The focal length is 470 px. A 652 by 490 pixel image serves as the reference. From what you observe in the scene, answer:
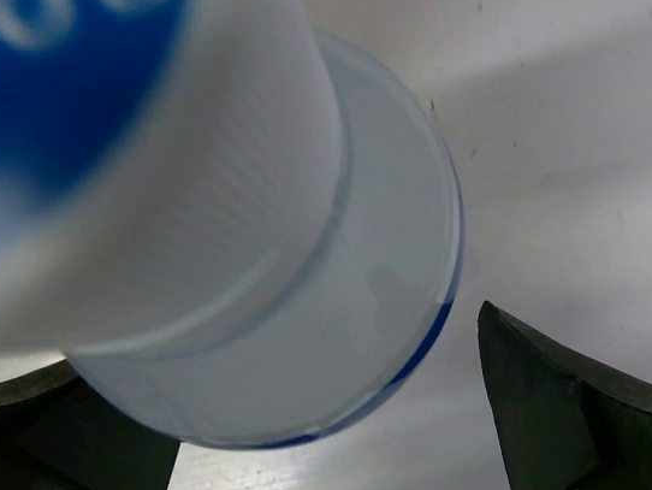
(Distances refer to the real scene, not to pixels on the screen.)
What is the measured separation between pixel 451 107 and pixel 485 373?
141mm

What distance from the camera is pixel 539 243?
8.44 inches

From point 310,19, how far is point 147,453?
0.704 feet

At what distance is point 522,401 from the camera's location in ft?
0.34

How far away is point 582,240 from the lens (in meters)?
0.21

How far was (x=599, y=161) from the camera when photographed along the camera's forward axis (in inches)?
8.58

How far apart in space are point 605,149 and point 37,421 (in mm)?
241

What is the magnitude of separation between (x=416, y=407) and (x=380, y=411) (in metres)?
0.02

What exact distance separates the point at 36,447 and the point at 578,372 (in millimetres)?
95

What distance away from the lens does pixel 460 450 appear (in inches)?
7.99

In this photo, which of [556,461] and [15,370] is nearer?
[556,461]

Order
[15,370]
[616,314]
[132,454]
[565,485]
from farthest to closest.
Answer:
[15,370]
[616,314]
[132,454]
[565,485]

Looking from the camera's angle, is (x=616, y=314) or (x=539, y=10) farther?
(x=539, y=10)

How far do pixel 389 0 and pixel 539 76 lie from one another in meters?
0.09

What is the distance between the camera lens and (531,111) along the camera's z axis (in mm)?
226

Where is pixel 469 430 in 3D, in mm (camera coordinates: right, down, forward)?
(64, 83, 204)

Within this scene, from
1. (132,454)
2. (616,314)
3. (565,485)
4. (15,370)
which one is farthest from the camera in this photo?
(15,370)

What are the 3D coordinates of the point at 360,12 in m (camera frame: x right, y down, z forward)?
(0.018, -0.119, 0.244)

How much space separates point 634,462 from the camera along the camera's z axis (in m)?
0.06

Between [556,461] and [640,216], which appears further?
[640,216]

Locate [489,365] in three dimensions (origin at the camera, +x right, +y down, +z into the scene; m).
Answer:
(0.048, 0.035, 0.134)

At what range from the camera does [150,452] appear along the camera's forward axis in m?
0.12

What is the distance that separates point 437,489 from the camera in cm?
20.1
